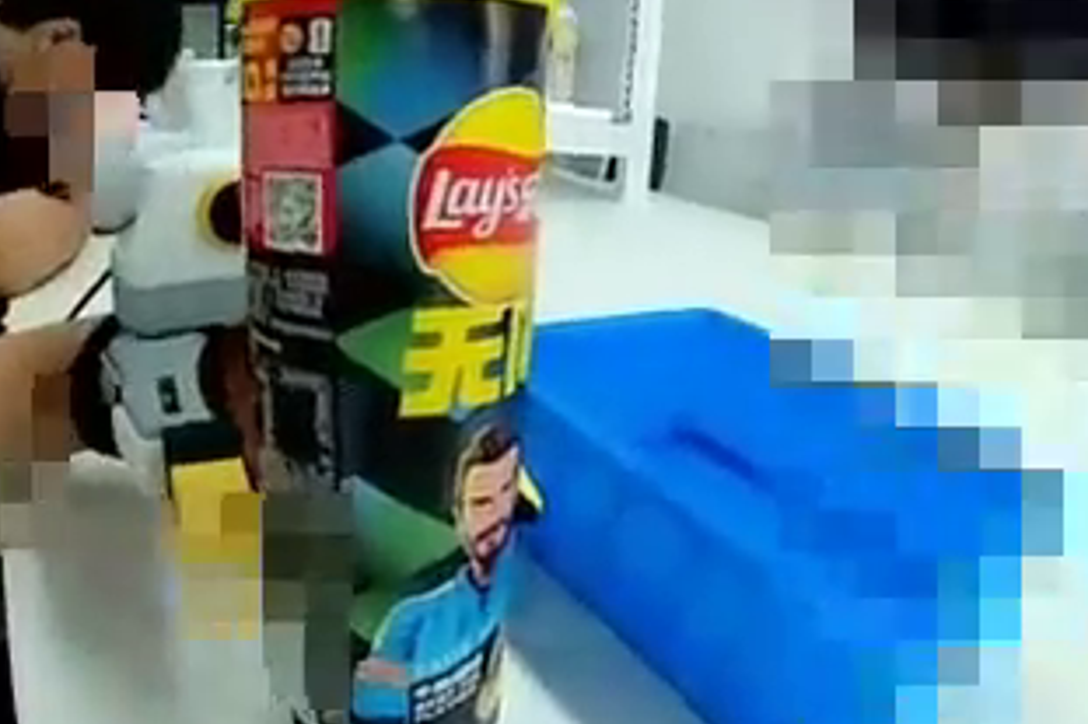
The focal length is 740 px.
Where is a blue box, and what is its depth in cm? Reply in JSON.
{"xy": [837, 480], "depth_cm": 32.1}
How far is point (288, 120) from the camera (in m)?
0.12
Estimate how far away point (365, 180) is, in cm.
12.3
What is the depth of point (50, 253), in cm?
69.3
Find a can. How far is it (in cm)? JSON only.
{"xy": [393, 68], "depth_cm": 11.4}
